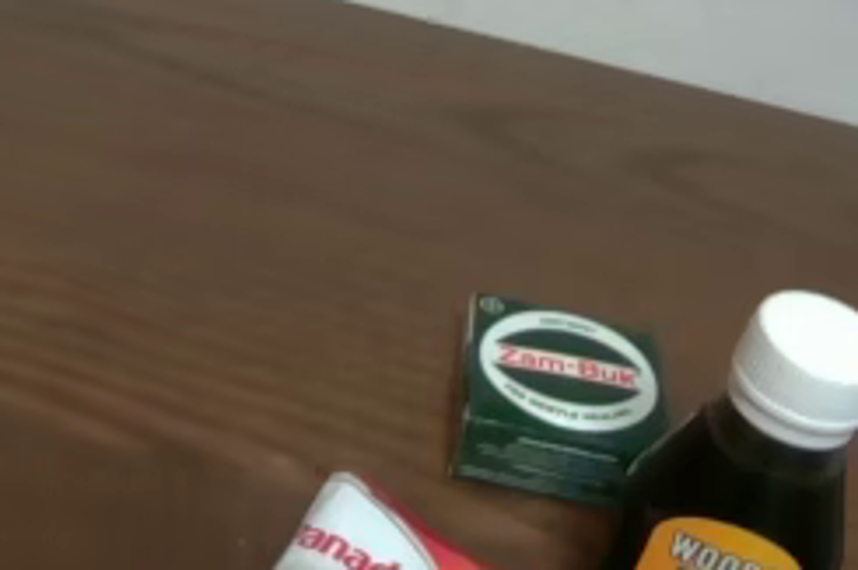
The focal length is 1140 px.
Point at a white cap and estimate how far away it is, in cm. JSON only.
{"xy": [814, 361], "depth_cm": 23.2}
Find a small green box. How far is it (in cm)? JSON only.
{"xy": [562, 410], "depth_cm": 33.4}
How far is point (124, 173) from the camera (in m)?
0.444
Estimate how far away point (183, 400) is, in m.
0.346
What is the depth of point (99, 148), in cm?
45.5
